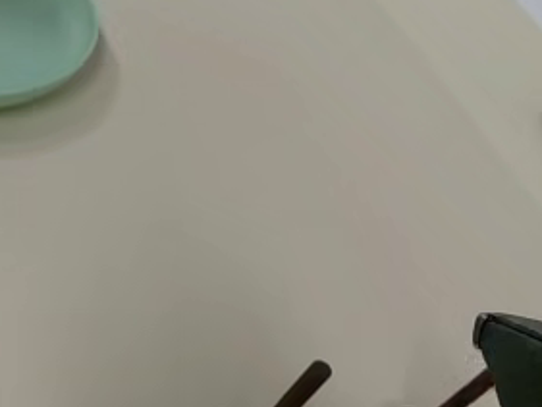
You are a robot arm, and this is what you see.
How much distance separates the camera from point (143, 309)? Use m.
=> Approximately 0.326 meters
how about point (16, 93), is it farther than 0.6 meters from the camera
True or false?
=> False
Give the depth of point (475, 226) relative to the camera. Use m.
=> Approximately 0.489 meters
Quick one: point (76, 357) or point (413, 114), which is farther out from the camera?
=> Point (413, 114)
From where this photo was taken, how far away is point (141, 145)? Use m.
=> Approximately 0.400 meters
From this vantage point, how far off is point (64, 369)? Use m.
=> Approximately 0.289 meters
